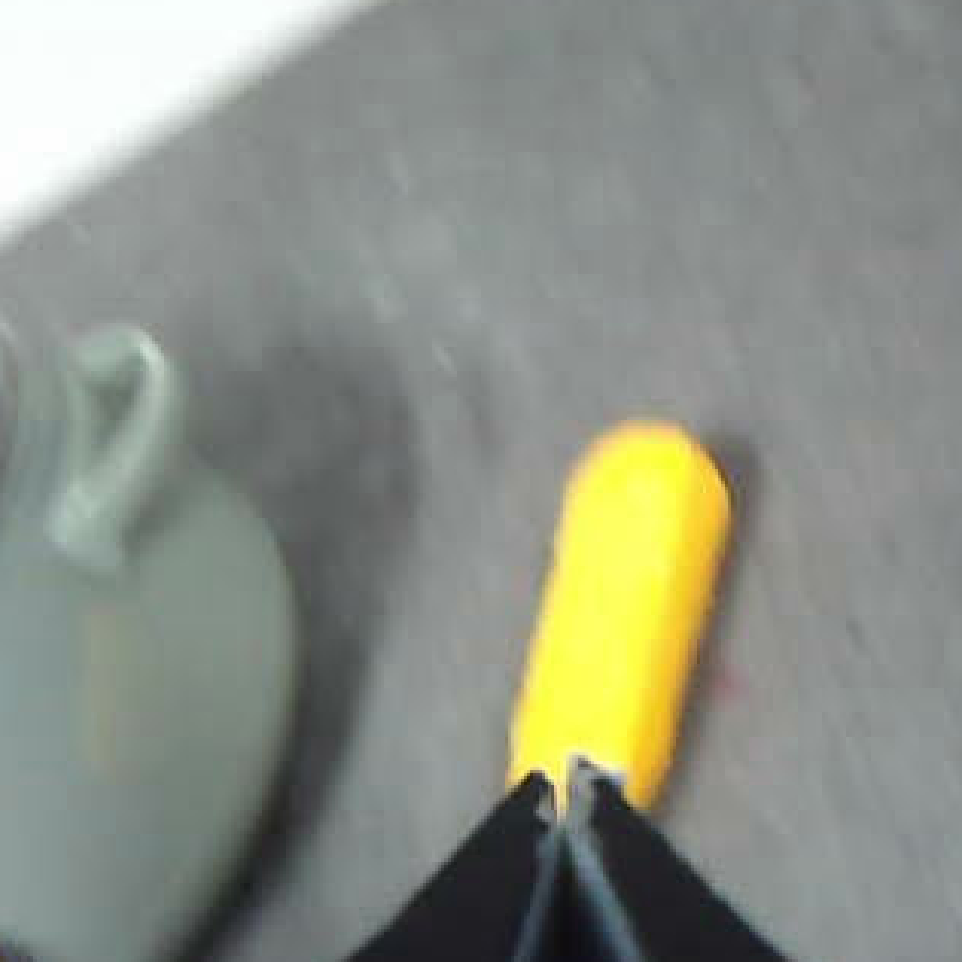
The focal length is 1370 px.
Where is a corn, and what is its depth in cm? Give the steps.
Location: (622, 598)
Endpoints: (543, 592), (706, 630)
Size in pixels = √((706 - 543)² + (630 - 592)²) = 167 px
Actual size ≈ 4.5 cm
Depth = focal length · actual size / size in pixels = 1370 · 4.5 / 167 = 36.9 cm
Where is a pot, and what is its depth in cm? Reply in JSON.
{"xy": [41, 695], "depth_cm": 33.7}
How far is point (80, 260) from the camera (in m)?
0.71
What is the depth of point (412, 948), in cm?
9.2
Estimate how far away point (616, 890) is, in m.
0.10
